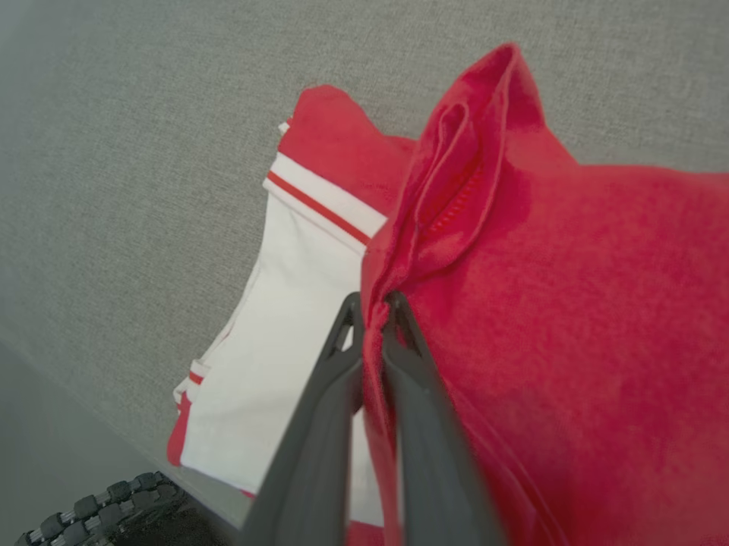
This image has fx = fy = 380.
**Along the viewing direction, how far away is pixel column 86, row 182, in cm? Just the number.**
23.3

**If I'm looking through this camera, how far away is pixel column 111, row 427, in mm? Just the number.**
209

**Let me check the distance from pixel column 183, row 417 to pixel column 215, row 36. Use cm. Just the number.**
22.2

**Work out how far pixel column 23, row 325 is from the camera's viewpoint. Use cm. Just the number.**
24.0

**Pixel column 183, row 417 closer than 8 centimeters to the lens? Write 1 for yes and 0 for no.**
0

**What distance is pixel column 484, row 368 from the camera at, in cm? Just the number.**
12.8

